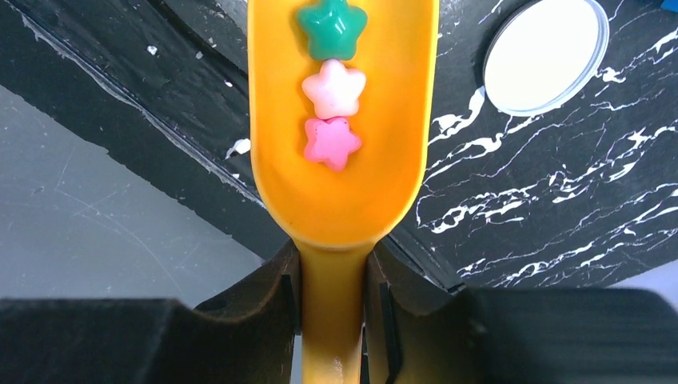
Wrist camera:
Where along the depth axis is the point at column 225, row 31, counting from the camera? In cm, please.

23.1

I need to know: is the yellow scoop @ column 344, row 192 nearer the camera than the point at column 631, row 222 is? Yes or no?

yes

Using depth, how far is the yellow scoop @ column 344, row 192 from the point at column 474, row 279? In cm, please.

36.3

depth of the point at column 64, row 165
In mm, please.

277

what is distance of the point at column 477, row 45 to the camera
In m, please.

0.245

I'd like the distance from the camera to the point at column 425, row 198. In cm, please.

33.7

